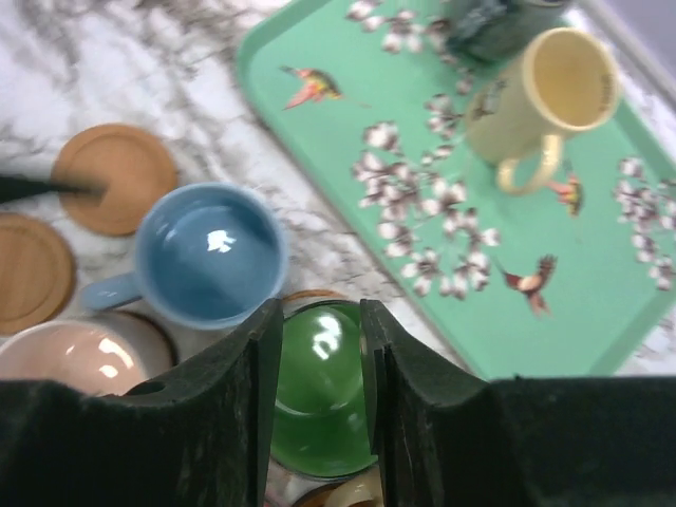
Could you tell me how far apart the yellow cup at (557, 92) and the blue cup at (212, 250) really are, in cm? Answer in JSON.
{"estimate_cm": 32.5}
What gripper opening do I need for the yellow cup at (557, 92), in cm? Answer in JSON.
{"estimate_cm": 7.3}
